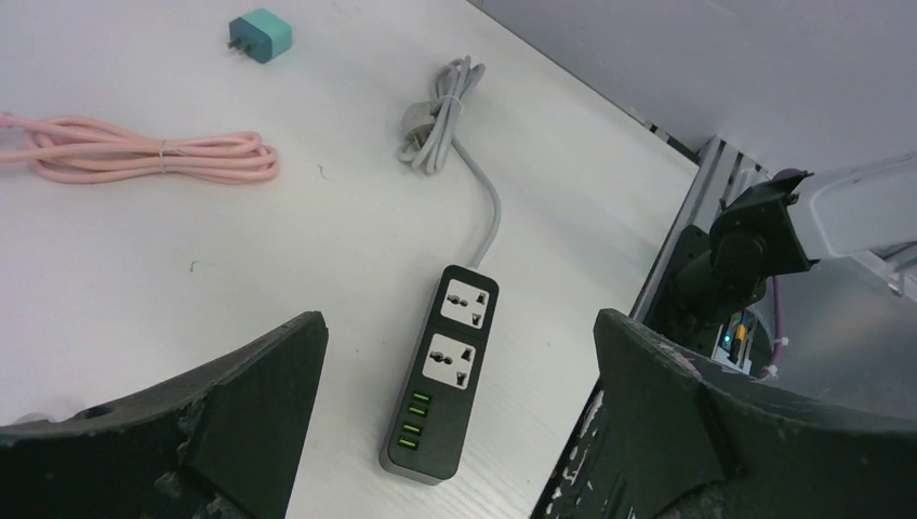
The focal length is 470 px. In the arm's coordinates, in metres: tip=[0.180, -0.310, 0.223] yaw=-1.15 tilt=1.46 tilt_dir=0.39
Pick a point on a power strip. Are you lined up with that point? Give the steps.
Power strip: at (425, 438)
Where the gripper would land, going straight down: (373, 450)
Error right in the image ~ 0.030 m
Error up in the image ~ 0.003 m
Image right, in the arm's axes = (cos(yaw), sin(yaw)) = (cos(-1.15), sin(-1.15)) = (0.408, -0.913)
Image up, in the arm's axes = (-sin(yaw), cos(yaw)) = (0.913, 0.408)
Move = error right * image right + error up * image up = 0.030 * (0.408, -0.913) + 0.003 * (0.913, 0.408) = (0.015, -0.026) m
Target = tip + move = (0.180, -0.310) + (0.015, -0.026) = (0.195, -0.336) m
Length of the move = sqrt(0.015**2 + (-0.026)**2) = 0.030 m
Lined up (within 0.02 m)? 0.030 >= 0.02, so no
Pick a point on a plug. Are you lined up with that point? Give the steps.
Plug: at (258, 31)
Where the gripper would land, going straight down: (373, 450)
Error right in the image ~ -0.154 m
Error up in the image ~ 0.364 m
Image right, in the arm's axes = (cos(yaw), sin(yaw)) = (cos(-1.15), sin(-1.15)) = (0.408, -0.913)
Image up, in the arm's axes = (-sin(yaw), cos(yaw)) = (0.913, 0.408)
Move = error right * image right + error up * image up = -0.154 * (0.408, -0.913) + 0.364 * (0.913, 0.408) = (0.270, 0.289) m
Target = tip + move = (0.180, -0.310) + (0.270, 0.289) = (0.450, -0.021) m
Length of the move = sqrt(0.270**2 + 0.289**2) = 0.396 m
Lined up (within 0.02 m)? 0.396 >= 0.02, so no
